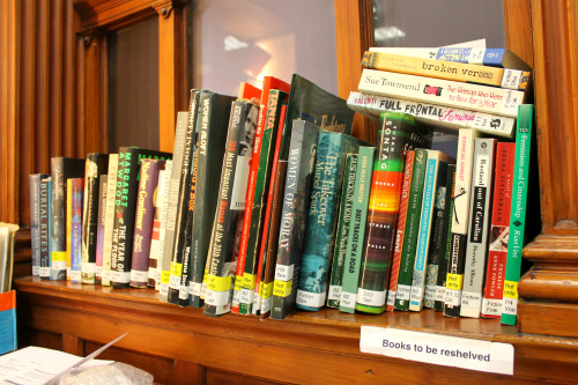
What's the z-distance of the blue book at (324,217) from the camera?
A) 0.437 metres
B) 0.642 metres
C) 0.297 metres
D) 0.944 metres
B)
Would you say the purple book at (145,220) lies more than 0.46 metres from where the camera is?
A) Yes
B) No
A)
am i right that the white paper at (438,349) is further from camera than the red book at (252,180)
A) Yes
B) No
B)
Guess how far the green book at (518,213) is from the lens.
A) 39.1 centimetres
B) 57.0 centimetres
B)
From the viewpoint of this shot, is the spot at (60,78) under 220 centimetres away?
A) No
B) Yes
B)
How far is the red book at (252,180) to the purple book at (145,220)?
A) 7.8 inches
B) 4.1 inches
A)
